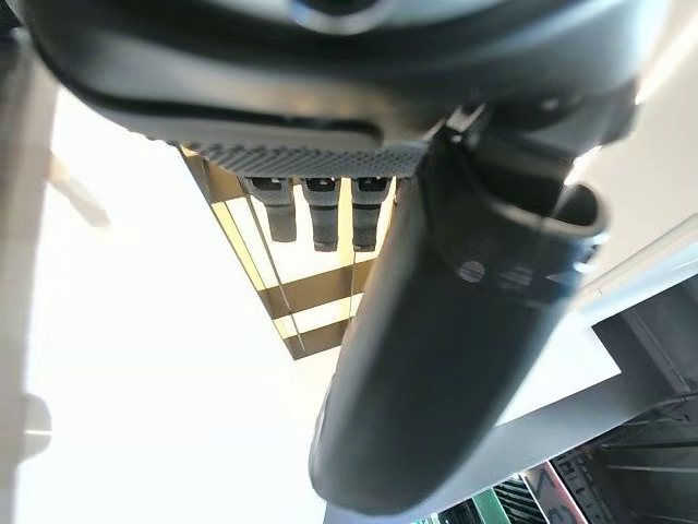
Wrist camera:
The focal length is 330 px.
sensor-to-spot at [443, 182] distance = 5.5 cm.
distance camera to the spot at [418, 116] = 5.3 cm.
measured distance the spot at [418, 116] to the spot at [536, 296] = 3.5 cm.
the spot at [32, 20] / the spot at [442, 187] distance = 6.1 cm.
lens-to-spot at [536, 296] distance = 5.4 cm.
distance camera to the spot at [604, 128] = 5.1 cm.
